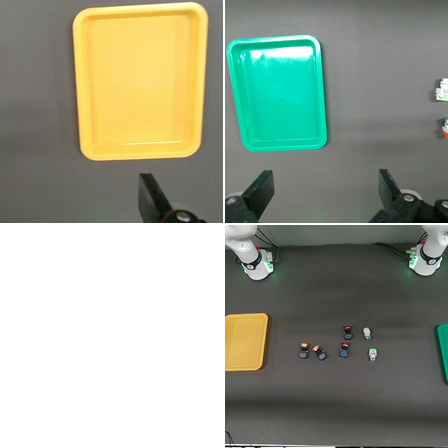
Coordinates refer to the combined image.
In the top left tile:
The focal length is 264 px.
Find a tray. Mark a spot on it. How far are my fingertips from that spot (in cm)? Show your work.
Where the fingertips would meet: at (56, 185), depth: about 16.4 cm
Tray: at (139, 80), depth: about 57.7 cm
Forward = object depth - fingertip depth = 57.7 - 16.4 = 41.3 cm
Right of the fingertips: about 15.5 cm
Down from the fingertips: about -8.1 cm
Straight-line distance = sqrt(forward^2 + right^2 + down^2) = sqrt(41.3^2 + 15.5^2 + (-8.1)^2) = 44.9 cm
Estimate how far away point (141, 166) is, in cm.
63.0
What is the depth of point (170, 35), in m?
0.550
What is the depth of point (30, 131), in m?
0.623
